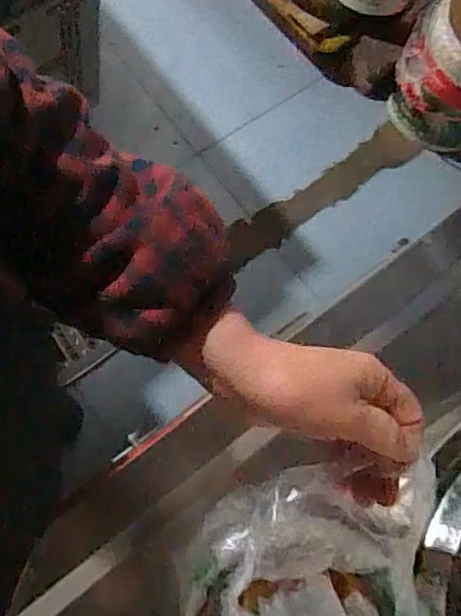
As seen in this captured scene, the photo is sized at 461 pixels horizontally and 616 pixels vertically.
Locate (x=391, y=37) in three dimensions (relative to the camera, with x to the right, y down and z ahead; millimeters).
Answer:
(397, -680, 1448)

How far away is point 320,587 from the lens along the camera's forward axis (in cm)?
40.4

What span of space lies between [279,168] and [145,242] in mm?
1291

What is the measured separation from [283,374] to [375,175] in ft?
4.527

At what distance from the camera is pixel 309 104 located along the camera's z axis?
5.090ft

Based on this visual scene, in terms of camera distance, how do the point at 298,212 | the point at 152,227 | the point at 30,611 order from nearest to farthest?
1. the point at 152,227
2. the point at 30,611
3. the point at 298,212

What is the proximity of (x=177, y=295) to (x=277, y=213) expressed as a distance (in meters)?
1.258

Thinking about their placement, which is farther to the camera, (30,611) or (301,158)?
(301,158)

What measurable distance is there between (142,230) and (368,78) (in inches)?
56.34

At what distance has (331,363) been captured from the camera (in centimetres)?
34.3

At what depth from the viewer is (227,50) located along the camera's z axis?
1.592 m

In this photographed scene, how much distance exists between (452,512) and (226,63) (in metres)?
1.377

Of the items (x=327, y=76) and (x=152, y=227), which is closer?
(x=152, y=227)

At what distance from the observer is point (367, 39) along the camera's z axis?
1478 mm

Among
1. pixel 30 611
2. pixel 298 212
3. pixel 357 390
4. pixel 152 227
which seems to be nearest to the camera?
pixel 152 227

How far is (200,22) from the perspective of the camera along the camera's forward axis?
1.589 metres

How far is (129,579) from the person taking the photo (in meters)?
0.540

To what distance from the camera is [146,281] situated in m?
0.313

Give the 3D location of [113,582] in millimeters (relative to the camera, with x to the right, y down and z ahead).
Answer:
(-107, 236, 538)

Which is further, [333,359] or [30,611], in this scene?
[30,611]

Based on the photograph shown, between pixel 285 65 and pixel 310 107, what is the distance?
14.5cm

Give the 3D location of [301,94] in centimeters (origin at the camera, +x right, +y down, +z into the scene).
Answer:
(18.7, -57.8, 153.6)

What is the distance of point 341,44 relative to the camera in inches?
59.19
